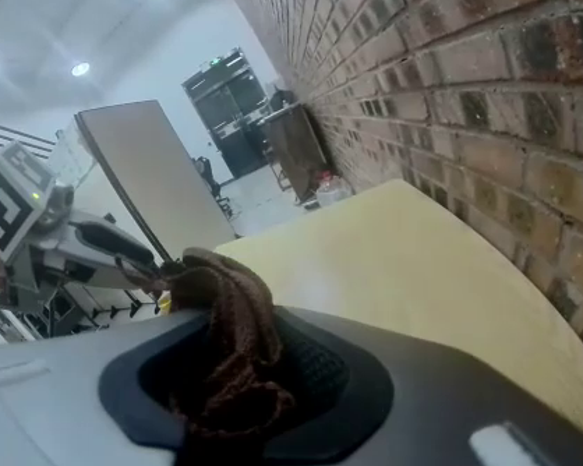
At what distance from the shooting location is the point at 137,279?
0.172 meters

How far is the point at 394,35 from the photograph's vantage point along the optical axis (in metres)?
0.251

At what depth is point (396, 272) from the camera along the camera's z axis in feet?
1.094

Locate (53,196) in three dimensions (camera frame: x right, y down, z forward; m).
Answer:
(-0.226, -0.028, 0.123)

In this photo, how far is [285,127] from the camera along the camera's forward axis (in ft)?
5.694

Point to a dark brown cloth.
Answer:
[228,342]

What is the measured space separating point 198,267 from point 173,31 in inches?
244.52

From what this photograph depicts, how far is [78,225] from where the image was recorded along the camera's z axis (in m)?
0.153

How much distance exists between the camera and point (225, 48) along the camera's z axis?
12.014 feet

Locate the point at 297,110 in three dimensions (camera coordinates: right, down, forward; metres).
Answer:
(0.087, -1.078, 1.699)

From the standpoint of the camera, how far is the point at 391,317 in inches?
10.95

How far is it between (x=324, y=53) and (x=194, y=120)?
195.36 inches

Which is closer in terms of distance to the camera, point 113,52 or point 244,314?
point 244,314

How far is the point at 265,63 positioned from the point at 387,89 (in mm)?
5134

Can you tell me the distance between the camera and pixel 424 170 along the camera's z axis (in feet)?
1.387

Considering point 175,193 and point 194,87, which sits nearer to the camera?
point 175,193

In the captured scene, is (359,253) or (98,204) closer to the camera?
(359,253)

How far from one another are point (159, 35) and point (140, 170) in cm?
486.0
